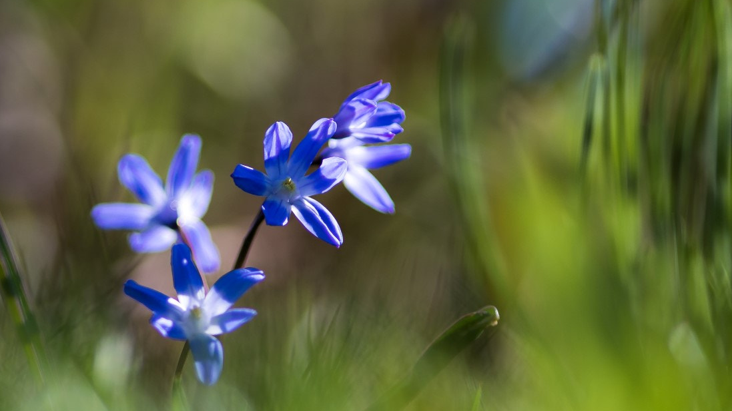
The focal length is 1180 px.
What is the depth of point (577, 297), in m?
0.241
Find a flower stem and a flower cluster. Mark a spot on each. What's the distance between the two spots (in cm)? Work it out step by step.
Flower stem: at (238, 264), depth ≈ 23.1 cm
Flower cluster: at (280, 202), depth ≈ 21.8 cm
Gap in the image plane ≈ 1.4 cm
Depth gap = 23.1 - 21.8 = 1.3 cm
Straight-line distance = sqrt(gap in the image plane^2 + depth gap^2) = sqrt(1.4^2 + 1.3^2) = 1.9 cm
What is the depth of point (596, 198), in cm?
29.3
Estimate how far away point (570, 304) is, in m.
0.242
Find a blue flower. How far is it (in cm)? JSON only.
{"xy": [198, 309], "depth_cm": 22.8}
